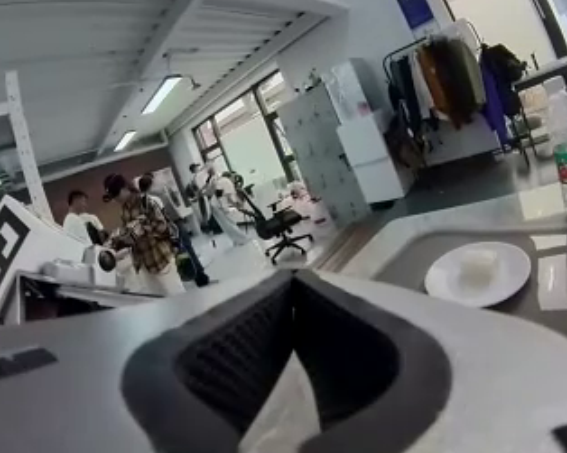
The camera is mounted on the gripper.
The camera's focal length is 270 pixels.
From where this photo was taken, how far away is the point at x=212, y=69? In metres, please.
3.659 metres.
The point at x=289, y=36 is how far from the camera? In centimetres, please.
308.8 centimetres.
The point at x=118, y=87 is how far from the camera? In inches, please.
118.0 inches.
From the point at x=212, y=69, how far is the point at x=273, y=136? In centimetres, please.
154.6 centimetres.
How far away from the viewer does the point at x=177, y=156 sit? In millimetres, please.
4890 millimetres.
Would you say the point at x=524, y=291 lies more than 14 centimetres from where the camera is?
Yes.
